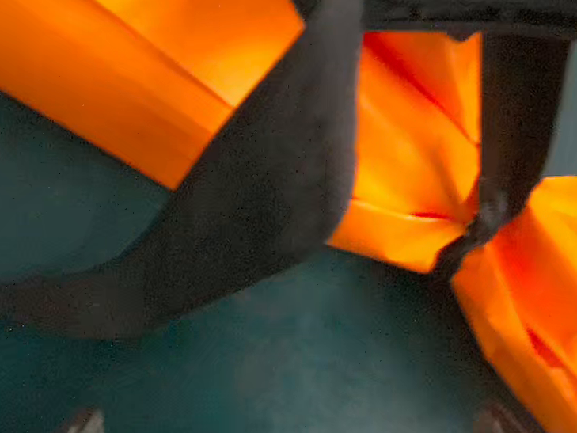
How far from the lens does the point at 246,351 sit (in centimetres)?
20.3

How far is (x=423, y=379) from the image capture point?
0.21m

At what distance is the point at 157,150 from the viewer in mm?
179

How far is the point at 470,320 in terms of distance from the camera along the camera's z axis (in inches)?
7.82

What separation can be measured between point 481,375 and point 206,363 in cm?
10.5

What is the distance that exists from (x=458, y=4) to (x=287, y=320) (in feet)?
0.48

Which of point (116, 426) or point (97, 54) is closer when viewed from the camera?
point (97, 54)

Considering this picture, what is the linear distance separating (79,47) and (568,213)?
15.5 centimetres

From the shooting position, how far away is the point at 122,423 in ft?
0.63

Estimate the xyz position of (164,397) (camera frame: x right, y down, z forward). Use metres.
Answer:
(-0.043, 0.057, 0.195)

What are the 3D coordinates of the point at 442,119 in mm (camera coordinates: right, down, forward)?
(51, -31, 175)

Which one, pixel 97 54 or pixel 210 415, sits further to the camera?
pixel 210 415

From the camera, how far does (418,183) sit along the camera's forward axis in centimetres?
17.2

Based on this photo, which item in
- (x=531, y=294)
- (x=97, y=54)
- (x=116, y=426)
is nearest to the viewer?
(x=97, y=54)

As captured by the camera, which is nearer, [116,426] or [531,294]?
[531,294]

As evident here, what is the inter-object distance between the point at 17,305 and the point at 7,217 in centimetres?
3.5

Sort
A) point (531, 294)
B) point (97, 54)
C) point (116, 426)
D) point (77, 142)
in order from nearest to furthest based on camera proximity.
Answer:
point (97, 54)
point (531, 294)
point (116, 426)
point (77, 142)

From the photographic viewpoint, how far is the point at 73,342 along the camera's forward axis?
0.20 metres

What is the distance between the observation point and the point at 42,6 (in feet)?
0.48

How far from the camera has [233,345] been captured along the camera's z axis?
0.20m

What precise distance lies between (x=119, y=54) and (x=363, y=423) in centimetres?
14.5

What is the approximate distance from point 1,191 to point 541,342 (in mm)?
197

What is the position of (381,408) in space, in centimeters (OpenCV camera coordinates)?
(3.4, 6.4, 20.5)
